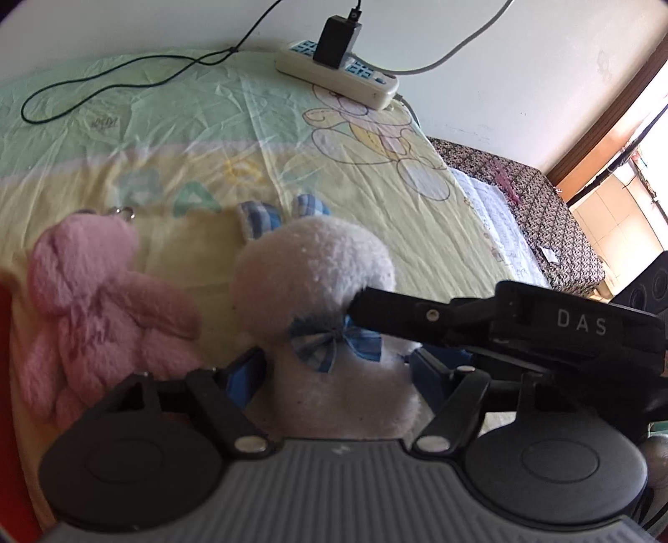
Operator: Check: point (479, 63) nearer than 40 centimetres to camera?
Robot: no
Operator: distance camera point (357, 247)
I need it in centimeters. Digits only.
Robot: 13.1
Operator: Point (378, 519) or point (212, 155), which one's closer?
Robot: point (378, 519)
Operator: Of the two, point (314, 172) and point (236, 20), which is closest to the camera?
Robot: point (314, 172)
